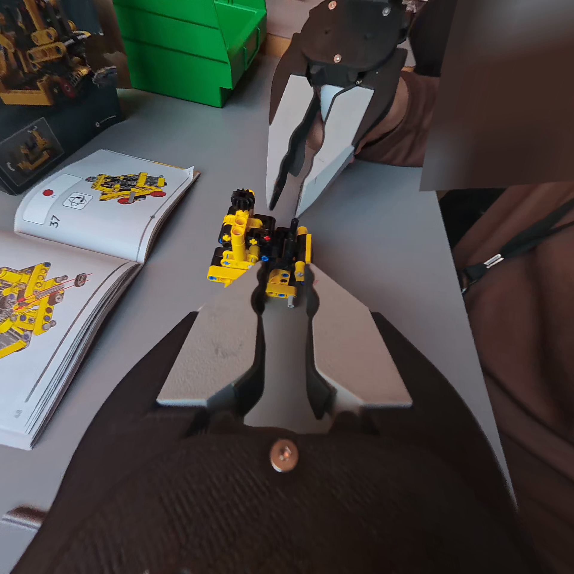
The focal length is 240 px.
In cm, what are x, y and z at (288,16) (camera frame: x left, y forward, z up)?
(-0.2, 44.5, 49.9)

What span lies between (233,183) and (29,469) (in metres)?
0.247

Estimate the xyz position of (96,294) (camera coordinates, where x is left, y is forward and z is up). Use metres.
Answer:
(0.121, 0.154, -0.005)

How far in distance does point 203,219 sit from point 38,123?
150 mm

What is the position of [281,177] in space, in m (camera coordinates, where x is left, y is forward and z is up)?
(0.005, 0.190, 0.086)

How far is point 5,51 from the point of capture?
164 mm

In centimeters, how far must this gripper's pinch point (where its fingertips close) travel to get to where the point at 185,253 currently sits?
9.6

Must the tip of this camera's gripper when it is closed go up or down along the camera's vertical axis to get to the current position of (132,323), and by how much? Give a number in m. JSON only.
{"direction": "down", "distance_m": 0.040}

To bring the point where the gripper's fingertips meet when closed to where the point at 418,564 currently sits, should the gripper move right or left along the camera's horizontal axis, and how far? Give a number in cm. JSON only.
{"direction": "right", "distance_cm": 2.1}

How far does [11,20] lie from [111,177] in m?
0.100

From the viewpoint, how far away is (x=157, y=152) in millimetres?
255

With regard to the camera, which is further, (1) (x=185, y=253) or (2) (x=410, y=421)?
(1) (x=185, y=253)

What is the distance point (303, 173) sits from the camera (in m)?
0.273

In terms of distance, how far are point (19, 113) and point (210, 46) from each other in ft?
0.615

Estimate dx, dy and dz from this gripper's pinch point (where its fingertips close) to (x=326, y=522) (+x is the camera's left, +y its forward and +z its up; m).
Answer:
(-0.007, -0.111, -0.055)

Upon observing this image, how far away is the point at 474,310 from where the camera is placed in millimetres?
239

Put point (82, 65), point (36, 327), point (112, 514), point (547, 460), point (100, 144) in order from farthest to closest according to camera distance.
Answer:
1. point (100, 144)
2. point (82, 65)
3. point (547, 460)
4. point (36, 327)
5. point (112, 514)

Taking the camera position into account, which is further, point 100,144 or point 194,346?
point 100,144

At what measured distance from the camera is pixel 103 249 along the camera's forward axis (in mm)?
186

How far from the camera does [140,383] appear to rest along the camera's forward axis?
6.8cm

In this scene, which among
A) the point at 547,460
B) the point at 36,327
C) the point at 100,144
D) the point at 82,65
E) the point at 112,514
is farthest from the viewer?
the point at 100,144

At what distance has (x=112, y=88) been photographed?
243 millimetres

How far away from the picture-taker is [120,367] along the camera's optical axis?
0.151 meters

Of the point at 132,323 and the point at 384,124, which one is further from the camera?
the point at 384,124

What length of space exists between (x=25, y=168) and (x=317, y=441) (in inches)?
11.83

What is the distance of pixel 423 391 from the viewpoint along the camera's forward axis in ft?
0.217

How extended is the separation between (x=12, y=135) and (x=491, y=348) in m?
0.429
